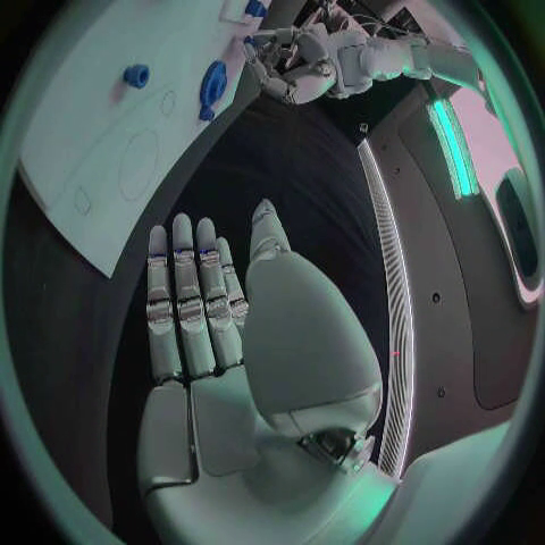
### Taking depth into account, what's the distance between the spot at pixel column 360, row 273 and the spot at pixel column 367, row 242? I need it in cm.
35.9 centimeters.

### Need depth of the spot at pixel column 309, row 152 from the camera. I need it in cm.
122.5 centimeters.

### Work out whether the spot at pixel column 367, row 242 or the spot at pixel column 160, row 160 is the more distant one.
The spot at pixel column 367, row 242.

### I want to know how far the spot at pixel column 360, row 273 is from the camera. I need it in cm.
114.7 centimeters.

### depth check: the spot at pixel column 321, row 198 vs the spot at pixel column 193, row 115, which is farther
The spot at pixel column 321, row 198.

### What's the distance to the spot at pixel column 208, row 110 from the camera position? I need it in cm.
16.9 centimeters.

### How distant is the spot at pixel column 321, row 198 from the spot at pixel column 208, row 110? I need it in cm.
111.9 centimeters.

